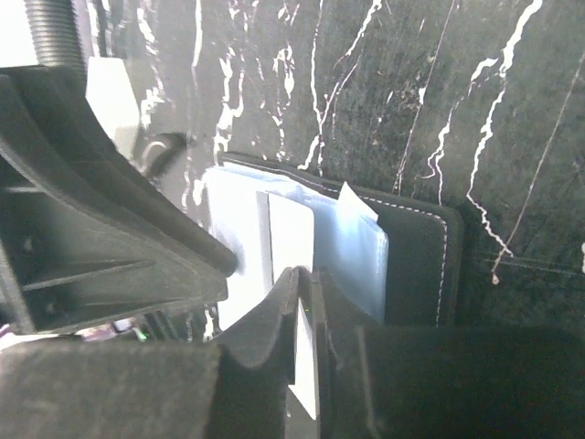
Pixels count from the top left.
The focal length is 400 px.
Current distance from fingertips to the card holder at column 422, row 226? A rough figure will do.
0.05 meters from the fingertips.
